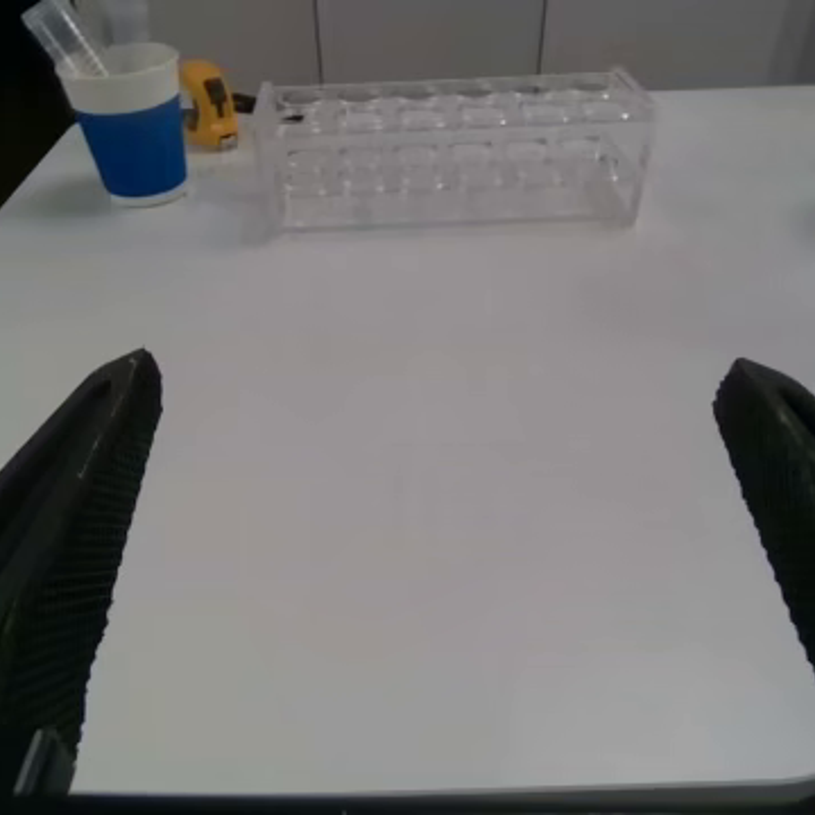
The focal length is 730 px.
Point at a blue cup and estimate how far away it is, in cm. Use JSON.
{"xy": [123, 103], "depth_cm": 46.2}
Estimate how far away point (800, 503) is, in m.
0.093
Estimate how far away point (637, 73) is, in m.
1.191
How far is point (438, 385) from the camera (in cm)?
35.3
